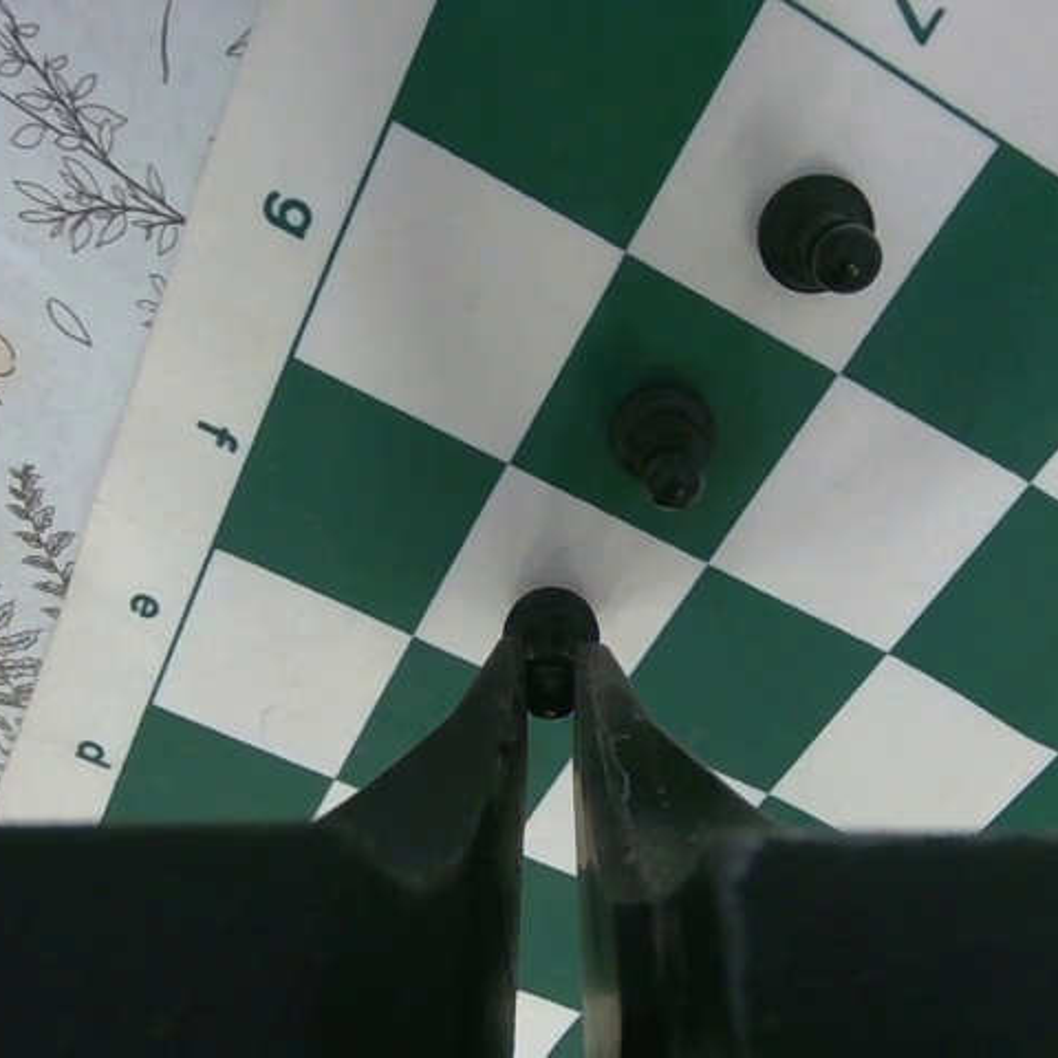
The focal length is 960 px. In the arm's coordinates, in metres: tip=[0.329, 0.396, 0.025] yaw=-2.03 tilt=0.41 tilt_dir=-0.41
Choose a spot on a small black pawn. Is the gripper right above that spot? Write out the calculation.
Small black pawn: pixel (552, 624)
Spot straight below the gripper: (555, 636)
Gap right in the picture ≈ 0.000 m
Gap up in the picture ≈ 0.001 m
Picture right, in the arm's axes = (cos(yaw), sin(yaw)) = (cos(-2.03), sin(-2.03)) = (-0.443, -0.896)
Picture up, in the arm's axes = (-sin(yaw), cos(yaw)) = (0.896, -0.443)
Move = gap right * picture right + gap up * picture up = 0.000 * (-0.443, -0.896) + 0.001 * (0.896, -0.443) = (0.001, 0.000) m
Goal = tip + move = (0.329, 0.396) + (0.001, 0.000) = (0.330, 0.396) m
Length of the move = sqrt(0.001^2 + 0.000^2) = 0.001 m
Lined up (within 0.02 m)? 0.001 < 0.02, so yes
